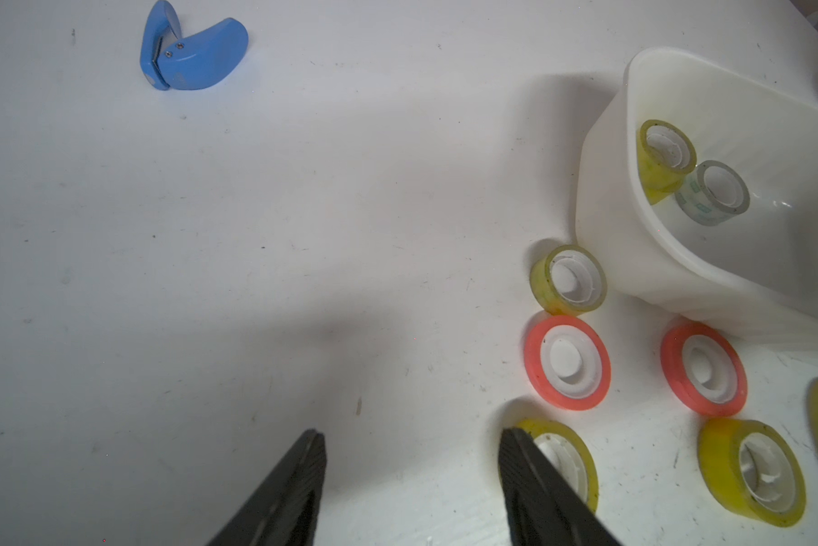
- Which direction should the yellow tape roll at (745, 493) be nudged, left or right, to bring it sideways toward the blue cutter in the picture?
- left
- For 'the gripper does not have the blue cutter on its ___ side' to be inaccurate in the camera view, which word goes in the blank, left or right?
- left
- Which half of the photo should I crop off to remove the yellow tape roll, left or right?
- right
- If y grows downward from the top of the photo, does the yellow tape roll have a smaller y than the blue cutter?
- no
- If a horizontal line sweeps up the photo from its bottom edge, which would it touch first, the blue cutter or the yellow tape roll?
- the yellow tape roll
